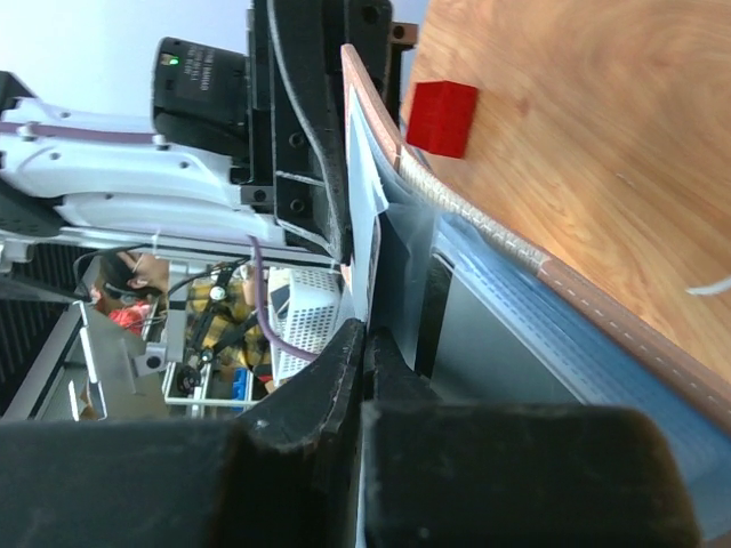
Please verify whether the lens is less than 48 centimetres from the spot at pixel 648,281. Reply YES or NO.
YES
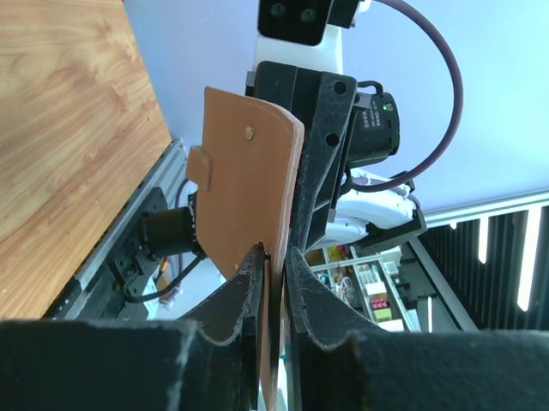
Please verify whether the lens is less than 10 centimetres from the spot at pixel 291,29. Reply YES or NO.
NO
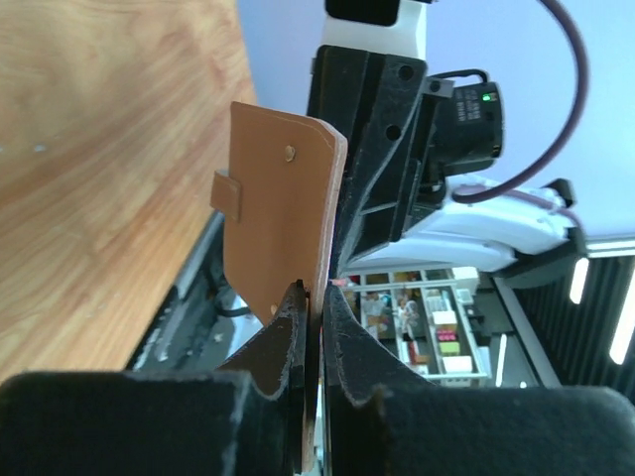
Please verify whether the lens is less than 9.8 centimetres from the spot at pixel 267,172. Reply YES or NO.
NO
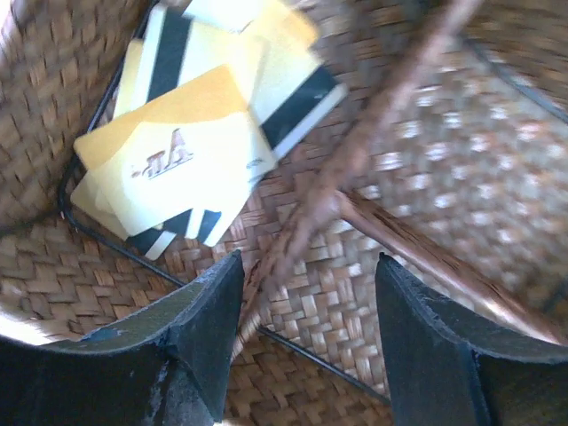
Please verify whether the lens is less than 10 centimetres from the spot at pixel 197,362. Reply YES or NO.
YES
